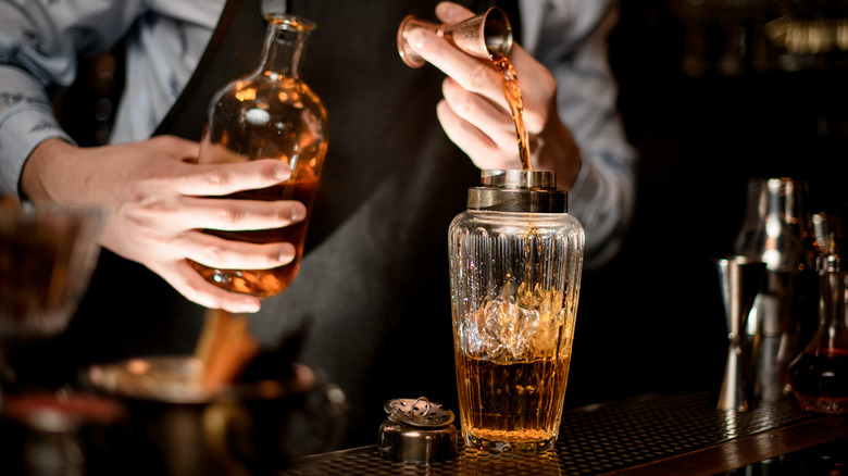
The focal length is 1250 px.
The metal shaker lid at (x=519, y=192): less than 350 millimetres from camera? (yes/no)
No
Depth reading at the glass decanter at (x=270, y=135), in mm?
Roughly 965 millimetres
Please tell me whether the copper jigger or the spot at pixel (x=178, y=342) is farther from the camera.
The spot at pixel (x=178, y=342)
Say the depth of the ribbed glass shaker at (x=514, y=308). In mm, please.
Roughly 855 millimetres
